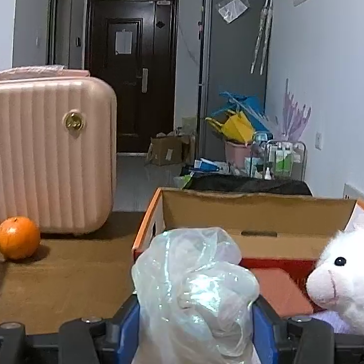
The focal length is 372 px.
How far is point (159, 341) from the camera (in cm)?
12.3
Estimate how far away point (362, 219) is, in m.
0.538
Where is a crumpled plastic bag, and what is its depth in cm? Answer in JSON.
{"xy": [194, 317], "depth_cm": 11.9}
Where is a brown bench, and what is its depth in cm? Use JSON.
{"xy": [61, 277], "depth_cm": 43.4}
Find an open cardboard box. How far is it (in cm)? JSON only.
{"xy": [249, 212], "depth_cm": 57.9}
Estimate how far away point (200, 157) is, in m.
3.246
